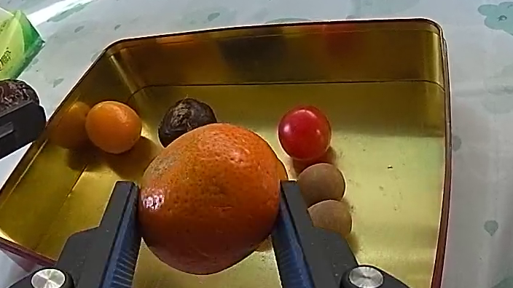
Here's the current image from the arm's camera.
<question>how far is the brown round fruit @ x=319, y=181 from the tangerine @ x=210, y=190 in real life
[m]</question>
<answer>They're about 0.122 m apart.</answer>
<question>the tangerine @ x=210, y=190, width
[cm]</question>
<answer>Looks like 4.1 cm.</answer>
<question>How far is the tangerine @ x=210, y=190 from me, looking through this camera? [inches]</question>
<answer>Roughly 4.1 in from the viewpoint.</answer>
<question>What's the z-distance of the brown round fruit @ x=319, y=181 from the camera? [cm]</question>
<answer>Estimated at 21.0 cm.</answer>
